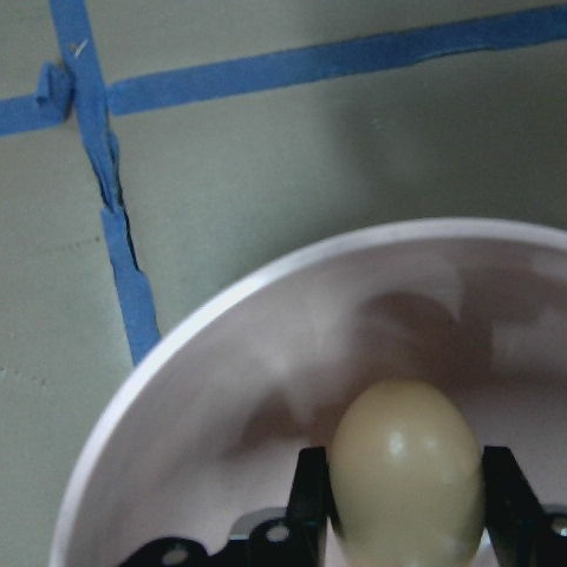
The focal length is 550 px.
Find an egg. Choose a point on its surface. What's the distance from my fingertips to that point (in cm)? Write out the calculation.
Where the fingertips would meet: at (403, 482), depth: about 16.0 cm
Egg: at (406, 477), depth: about 13.5 cm
Forward = object depth - fingertip depth = 13.5 - 16.0 = -2.5 cm
Right of the fingertips: about -0.1 cm
Down from the fingertips: about -1.0 cm
Total distance = sqrt(forward^2 + right^2 + down^2) = sqrt((-2.5)^2 + (-0.1)^2 + (-1.0)^2) = 2.7 cm
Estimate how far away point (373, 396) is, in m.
0.148
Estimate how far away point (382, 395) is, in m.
0.148
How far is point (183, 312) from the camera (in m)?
0.165
